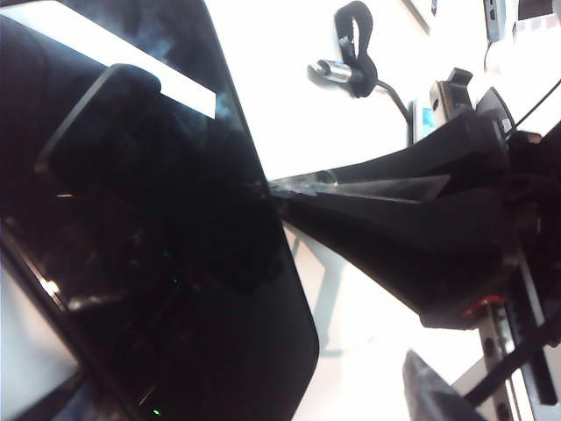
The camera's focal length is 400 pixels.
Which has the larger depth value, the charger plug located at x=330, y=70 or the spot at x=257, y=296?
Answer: The more distant is the charger plug located at x=330, y=70.
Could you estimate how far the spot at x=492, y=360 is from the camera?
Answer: Maybe 13.7 cm.
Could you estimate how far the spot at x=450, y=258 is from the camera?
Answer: I'd estimate 13.9 cm.
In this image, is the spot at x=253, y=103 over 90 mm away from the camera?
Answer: Yes
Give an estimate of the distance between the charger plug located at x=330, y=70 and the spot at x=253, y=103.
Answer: Approximately 5.1 cm.
